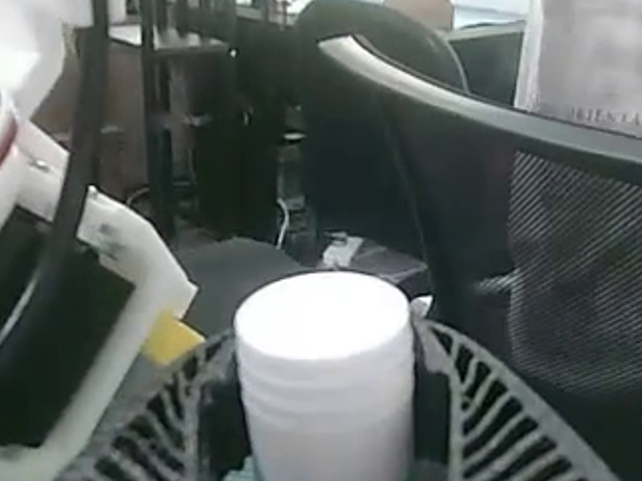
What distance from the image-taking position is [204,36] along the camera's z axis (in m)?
2.298

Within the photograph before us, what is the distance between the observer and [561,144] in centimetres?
56.6

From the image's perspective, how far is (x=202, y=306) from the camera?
661 millimetres

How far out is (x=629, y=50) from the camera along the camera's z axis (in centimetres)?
61.4

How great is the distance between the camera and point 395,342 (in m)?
0.116

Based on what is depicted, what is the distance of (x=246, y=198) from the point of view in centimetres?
240.8

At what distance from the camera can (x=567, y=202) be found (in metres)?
0.604

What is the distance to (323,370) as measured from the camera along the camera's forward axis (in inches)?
4.43

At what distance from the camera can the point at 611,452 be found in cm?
49.6
